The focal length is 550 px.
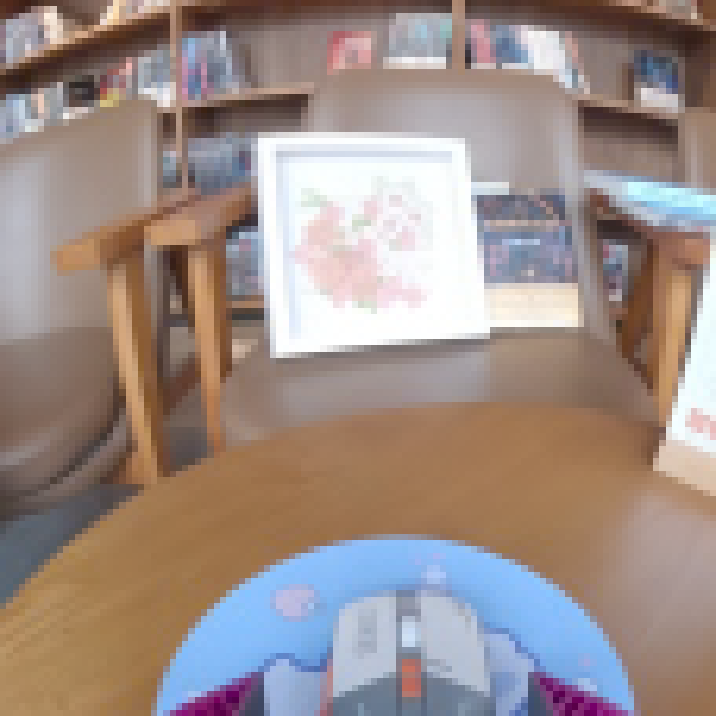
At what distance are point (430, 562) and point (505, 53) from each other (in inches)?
65.06

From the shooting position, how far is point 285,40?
68.15 inches

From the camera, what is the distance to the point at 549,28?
159.0cm

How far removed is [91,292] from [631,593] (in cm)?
95.0

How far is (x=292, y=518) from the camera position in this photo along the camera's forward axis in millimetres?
299

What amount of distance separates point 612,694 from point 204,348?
0.639 metres

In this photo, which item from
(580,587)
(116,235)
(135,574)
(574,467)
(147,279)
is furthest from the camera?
(147,279)

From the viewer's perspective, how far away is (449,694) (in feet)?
0.511

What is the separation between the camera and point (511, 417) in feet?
1.264

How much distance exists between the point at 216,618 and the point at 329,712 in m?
0.096

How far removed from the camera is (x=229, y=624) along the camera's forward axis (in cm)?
23.1

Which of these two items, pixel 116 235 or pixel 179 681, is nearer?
pixel 179 681

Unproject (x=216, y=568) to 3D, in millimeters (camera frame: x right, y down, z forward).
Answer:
(-76, 106, 265)

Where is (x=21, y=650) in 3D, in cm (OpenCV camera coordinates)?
(-17.7, 13.5, 21.1)

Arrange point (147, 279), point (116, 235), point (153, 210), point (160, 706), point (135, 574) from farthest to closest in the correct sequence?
point (147, 279), point (153, 210), point (116, 235), point (135, 574), point (160, 706)

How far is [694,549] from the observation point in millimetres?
255

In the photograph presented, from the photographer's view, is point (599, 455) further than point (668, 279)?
No

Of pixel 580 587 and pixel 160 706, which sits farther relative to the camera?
pixel 580 587

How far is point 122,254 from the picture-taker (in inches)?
24.11

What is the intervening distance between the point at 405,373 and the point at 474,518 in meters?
0.351

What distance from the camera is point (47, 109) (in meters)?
1.635

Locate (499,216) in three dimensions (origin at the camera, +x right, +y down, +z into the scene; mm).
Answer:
(202, -216, 781)

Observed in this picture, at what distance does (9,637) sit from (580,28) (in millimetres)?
2132
